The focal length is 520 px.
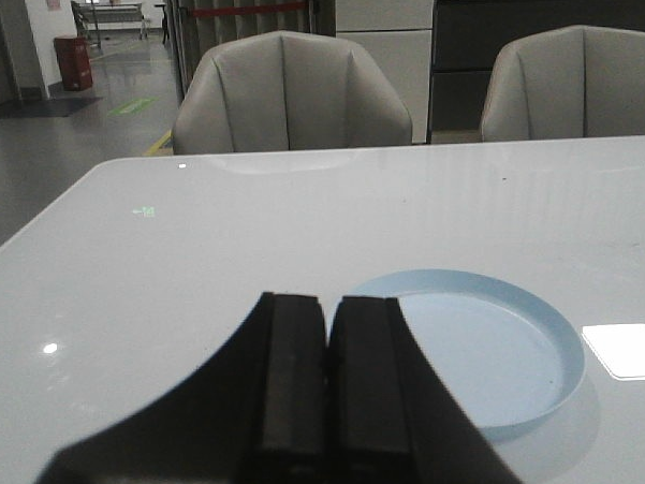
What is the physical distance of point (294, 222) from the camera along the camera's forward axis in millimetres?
647

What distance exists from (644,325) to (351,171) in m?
0.479

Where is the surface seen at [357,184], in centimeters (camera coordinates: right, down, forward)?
(5.2, -8.5, 76.4)

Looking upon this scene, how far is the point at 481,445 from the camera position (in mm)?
74

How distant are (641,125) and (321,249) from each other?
835 millimetres

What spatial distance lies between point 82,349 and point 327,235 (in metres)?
0.279

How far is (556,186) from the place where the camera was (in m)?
0.721

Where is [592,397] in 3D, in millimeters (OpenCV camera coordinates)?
(182, 104, 360)

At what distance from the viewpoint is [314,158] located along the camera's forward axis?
2.913 feet

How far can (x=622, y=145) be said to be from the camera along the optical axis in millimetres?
879

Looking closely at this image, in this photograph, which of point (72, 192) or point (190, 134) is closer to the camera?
point (72, 192)

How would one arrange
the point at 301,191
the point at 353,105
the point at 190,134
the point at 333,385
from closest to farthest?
the point at 333,385
the point at 301,191
the point at 190,134
the point at 353,105

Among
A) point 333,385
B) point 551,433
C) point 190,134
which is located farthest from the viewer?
point 190,134

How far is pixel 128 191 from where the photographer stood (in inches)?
30.46

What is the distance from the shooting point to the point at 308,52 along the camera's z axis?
3.766 ft

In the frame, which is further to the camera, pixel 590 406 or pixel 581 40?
pixel 581 40

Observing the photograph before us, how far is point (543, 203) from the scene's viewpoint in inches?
26.28

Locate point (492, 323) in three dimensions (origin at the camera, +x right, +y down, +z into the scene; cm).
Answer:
(14.1, 6.7, 44.0)

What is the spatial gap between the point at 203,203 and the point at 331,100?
0.535 meters

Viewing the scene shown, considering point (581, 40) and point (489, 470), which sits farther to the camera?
point (581, 40)

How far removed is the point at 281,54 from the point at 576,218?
0.777m

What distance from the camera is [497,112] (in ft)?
3.339

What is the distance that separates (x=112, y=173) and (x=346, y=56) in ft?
1.860
